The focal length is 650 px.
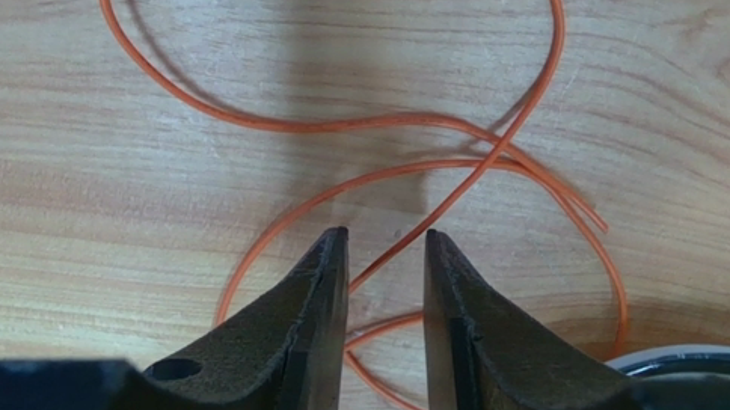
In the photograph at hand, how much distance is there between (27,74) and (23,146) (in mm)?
18

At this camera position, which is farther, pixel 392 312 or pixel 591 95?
pixel 392 312

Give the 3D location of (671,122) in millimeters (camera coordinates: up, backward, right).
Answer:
(19, -149, 72)

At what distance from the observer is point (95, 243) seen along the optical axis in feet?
0.529

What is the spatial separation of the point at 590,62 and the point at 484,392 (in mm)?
99

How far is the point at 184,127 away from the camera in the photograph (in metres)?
0.146

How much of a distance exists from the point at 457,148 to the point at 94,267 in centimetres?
9.4

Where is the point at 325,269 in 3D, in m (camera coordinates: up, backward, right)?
(-0.011, -0.116, -0.007)

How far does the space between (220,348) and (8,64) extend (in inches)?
3.64

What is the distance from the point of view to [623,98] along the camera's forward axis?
146 mm

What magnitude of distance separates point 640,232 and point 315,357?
11.3cm

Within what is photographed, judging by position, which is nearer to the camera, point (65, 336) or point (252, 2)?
point (252, 2)

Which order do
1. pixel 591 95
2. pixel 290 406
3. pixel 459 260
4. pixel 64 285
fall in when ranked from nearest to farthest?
pixel 290 406, pixel 459 260, pixel 591 95, pixel 64 285

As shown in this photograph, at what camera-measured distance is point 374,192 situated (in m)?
0.156

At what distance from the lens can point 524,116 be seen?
144 millimetres

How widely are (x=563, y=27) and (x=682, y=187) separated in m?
0.055

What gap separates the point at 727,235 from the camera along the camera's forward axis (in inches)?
6.57

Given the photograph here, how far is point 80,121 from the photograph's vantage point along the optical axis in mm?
144

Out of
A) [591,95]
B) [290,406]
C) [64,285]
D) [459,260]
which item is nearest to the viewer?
[290,406]

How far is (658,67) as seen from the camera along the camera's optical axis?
0.142 m

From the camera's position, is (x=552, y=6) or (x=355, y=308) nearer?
(x=552, y=6)

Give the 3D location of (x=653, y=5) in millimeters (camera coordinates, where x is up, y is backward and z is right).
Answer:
(43, -135, 62)

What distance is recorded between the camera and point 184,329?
0.578 ft
